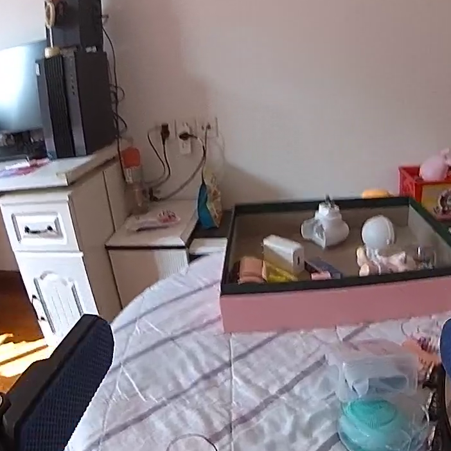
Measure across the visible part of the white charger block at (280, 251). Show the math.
Actual size ≈ 5.7 cm
Opposite edges: (263, 244), (304, 262)
Size in the image = √((304 - 263)² + (262 - 244)²) = 45 px
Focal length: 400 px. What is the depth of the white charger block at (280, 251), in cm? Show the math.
Distance from the camera = focal length × actual size / size in the image = 400 × 5.7 / 45 = 50.7 cm
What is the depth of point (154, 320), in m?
0.409
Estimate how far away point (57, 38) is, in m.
1.155
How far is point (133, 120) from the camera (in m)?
1.536
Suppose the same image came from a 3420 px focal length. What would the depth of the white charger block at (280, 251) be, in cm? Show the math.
Distance from the camera = focal length × actual size / size in the image = 3420 × 5.7 / 45 = 433.2 cm
